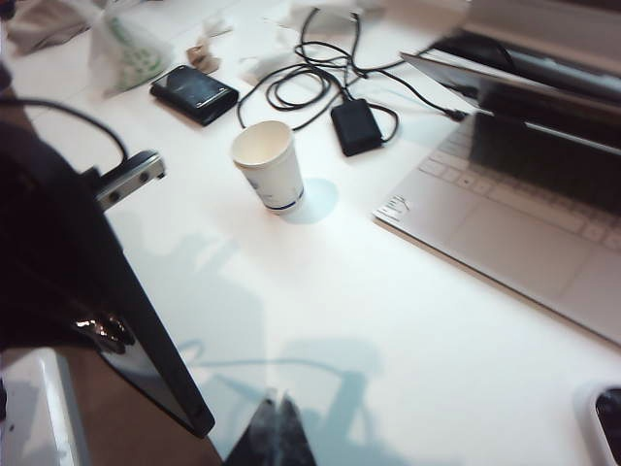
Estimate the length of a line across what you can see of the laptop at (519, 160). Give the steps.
Physical size: about 17.4 cm
Edge pixels: (494, 279), (536, 82)
Apparent size = sqrt((536 - 494)^2 + (279 - 82)^2) = 201 px
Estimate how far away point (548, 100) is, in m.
0.353
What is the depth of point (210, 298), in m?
0.486
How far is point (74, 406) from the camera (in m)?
0.451
